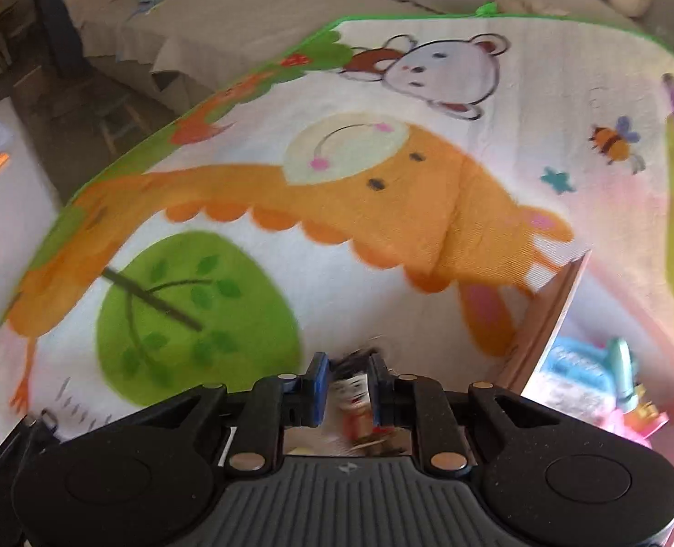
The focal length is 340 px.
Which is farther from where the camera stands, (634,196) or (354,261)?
(634,196)

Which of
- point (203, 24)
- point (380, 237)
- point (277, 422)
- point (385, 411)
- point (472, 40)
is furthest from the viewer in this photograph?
point (203, 24)

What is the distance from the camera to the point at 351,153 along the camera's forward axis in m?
0.308

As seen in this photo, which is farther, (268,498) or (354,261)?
(354,261)

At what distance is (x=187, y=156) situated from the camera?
356 mm

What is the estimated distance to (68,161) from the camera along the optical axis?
0.877 m

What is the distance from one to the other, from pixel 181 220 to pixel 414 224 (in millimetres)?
194

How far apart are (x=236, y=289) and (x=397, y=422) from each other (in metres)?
0.168

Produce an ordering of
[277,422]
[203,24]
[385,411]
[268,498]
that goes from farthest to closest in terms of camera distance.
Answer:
1. [203,24]
2. [385,411]
3. [277,422]
4. [268,498]

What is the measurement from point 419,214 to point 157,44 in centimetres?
102.1

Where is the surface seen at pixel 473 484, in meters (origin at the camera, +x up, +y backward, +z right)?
(-0.038, -0.049, 0.024)

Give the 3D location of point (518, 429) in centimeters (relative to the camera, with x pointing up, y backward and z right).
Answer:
(-3.4, -6.1, 3.9)

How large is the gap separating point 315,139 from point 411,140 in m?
0.099

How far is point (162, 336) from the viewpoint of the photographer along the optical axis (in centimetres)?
21.3

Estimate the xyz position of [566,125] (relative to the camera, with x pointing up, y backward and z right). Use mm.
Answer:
(192, -336, 293)

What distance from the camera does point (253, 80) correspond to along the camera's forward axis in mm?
492

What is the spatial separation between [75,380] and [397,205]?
11.57 inches

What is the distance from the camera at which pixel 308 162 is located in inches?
11.75

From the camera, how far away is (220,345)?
0.701 ft

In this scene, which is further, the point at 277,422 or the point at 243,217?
the point at 243,217

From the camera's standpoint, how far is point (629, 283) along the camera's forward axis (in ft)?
0.855

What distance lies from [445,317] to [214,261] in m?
0.172

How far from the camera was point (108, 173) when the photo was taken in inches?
16.61
